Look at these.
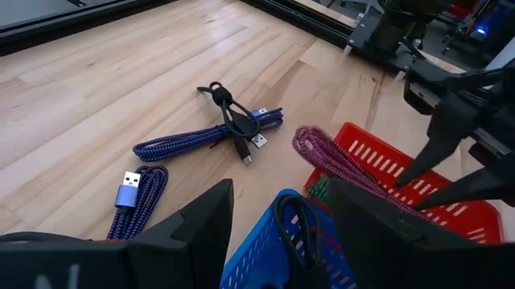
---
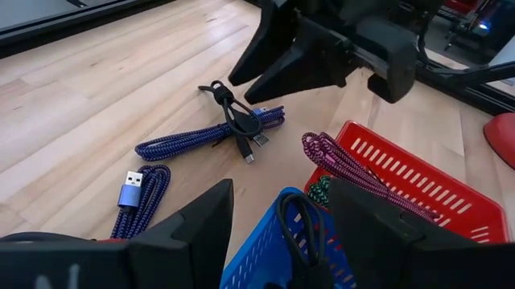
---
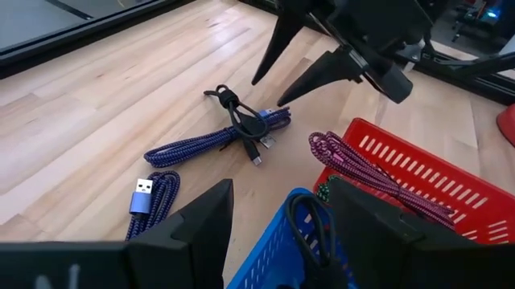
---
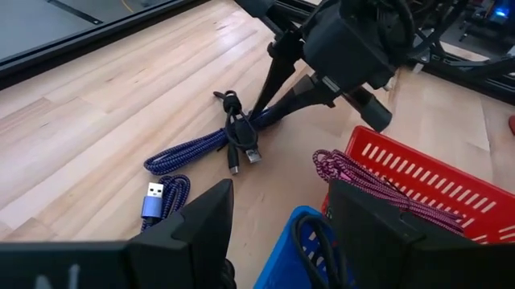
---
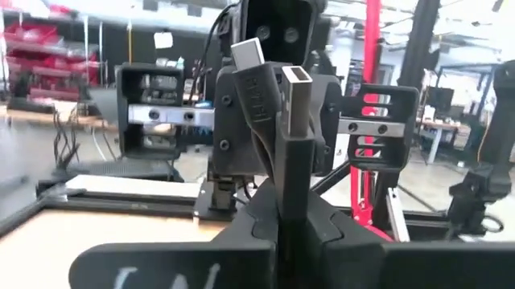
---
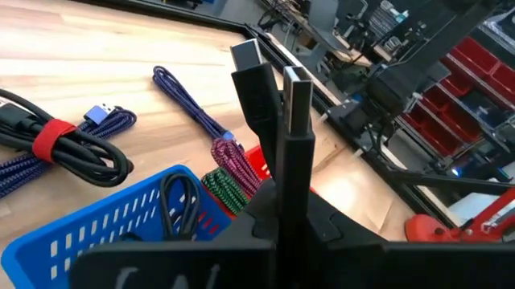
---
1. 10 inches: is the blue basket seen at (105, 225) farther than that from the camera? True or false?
False.
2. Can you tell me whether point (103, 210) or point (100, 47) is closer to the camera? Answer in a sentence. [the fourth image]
It's point (103, 210).
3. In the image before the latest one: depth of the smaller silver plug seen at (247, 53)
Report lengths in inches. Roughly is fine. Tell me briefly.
Estimated at 4 inches.
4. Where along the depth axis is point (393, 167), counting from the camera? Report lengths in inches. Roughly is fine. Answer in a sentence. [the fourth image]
The depth is 10 inches.
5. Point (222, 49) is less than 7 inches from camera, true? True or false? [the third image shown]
False.
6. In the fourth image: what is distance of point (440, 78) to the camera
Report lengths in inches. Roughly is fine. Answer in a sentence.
It's 18 inches away.
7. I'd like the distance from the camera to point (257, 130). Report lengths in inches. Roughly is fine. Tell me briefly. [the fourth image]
11 inches from the camera.
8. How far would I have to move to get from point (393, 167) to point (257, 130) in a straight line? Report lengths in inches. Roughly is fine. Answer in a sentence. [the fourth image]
They're about 6 inches apart.
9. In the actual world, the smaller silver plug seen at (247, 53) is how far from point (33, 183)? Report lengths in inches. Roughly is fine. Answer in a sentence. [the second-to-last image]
My estimate is 126 inches.
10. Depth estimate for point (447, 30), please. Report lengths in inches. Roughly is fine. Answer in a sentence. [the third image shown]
I'd estimate 126 inches.
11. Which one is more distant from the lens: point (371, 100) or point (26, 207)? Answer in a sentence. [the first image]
Point (371, 100) lies farther out.
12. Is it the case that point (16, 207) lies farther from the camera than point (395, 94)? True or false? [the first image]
False.
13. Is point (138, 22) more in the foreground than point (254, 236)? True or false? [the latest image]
False.
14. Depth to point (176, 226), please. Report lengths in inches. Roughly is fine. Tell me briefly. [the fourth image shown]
About 3 inches.
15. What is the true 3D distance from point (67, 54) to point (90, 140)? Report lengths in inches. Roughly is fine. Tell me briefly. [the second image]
roughly 6 inches
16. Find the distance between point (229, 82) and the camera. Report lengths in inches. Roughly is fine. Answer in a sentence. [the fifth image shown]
The depth is 5 inches.
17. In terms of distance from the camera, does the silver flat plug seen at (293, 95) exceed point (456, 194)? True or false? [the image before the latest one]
False.
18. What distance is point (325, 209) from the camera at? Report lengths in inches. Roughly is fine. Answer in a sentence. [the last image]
I'd say 3 inches.
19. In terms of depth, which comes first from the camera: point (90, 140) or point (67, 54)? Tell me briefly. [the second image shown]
Looks like point (90, 140).
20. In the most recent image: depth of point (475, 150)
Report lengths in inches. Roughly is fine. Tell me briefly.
Around 128 inches.
